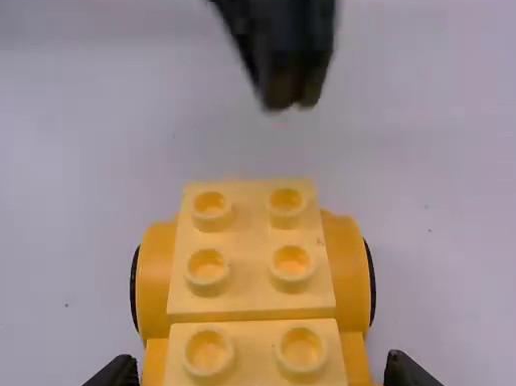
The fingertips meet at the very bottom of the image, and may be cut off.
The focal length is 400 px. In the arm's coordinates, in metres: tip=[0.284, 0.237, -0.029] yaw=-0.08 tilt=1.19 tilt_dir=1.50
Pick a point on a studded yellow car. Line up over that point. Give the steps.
Studded yellow car: pixel (245, 257)
Going straight down, the gripper lands at: (259, 376)
Gap right in the picture ~ -0.002 m
Gap up in the picture ~ 0.014 m
Picture right, in the arm's axes = (cos(yaw), sin(yaw)) = (cos(-0.08), sin(-0.08)) = (0.997, -0.080)
Picture up, in the arm's axes = (-sin(yaw), cos(yaw)) = (0.080, 0.997)
Move = gap right * picture right + gap up * picture up = -0.002 * (0.997, -0.080) + 0.014 * (0.080, 0.997) = (-0.001, 0.014) m
Target = tip + move = (0.284, 0.237) + (-0.001, 0.014) = (0.283, 0.251) m
Length of the move = sqrt((-0.001)**2 + 0.014**2) = 0.014 m
Already lined up (within 0.02 m)? 0.014 < 0.02, so yes
